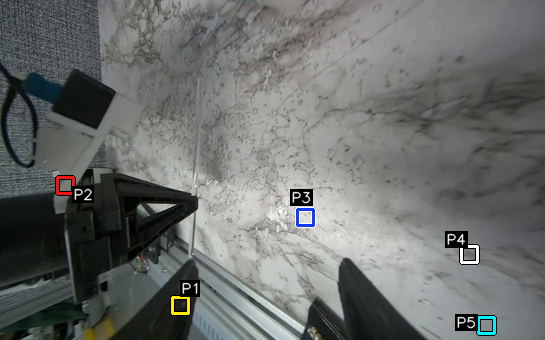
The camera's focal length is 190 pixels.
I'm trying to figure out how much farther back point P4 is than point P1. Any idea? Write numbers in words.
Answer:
Four centimetres
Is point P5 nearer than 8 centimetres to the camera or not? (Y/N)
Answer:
N
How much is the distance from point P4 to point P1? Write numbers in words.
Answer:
Seventeen centimetres
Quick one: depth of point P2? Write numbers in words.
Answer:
Fourteen centimetres
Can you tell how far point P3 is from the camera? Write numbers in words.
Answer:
Nineteen centimetres
